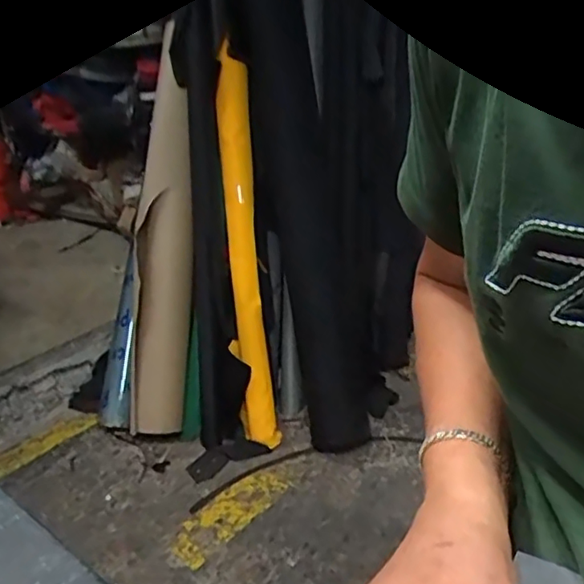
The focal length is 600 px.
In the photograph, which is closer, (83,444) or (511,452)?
(511,452)

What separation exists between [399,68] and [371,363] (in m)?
1.040

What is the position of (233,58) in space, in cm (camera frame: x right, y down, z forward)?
(-18.5, -73.4, 187.3)

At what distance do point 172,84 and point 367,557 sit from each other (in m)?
1.474

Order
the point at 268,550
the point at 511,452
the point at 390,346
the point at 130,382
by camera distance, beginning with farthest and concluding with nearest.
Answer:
1. the point at 390,346
2. the point at 130,382
3. the point at 268,550
4. the point at 511,452

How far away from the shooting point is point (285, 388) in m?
1.846

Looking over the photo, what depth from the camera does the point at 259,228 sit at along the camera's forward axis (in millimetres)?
1833

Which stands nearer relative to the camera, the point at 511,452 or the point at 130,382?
the point at 511,452

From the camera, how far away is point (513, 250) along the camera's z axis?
0.259m

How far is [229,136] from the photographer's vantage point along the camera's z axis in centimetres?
184.6

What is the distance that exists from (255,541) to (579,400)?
1311mm

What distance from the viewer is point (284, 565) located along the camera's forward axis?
135.1 cm

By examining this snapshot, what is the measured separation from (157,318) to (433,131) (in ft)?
4.887

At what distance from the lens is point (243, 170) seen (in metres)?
1.830

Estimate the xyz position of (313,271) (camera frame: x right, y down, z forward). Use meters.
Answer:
(0.069, -0.066, 1.927)

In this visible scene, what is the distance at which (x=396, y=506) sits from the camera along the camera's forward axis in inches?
58.26

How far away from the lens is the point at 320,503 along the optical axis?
1532 millimetres

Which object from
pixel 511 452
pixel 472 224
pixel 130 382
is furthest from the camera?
pixel 130 382

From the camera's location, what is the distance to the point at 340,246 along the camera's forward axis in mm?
1964

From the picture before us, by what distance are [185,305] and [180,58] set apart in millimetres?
799

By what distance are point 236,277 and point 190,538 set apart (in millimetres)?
730

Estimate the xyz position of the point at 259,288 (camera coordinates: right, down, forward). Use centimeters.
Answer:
(-9.9, -1.1, 182.4)

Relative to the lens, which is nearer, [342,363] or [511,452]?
[511,452]
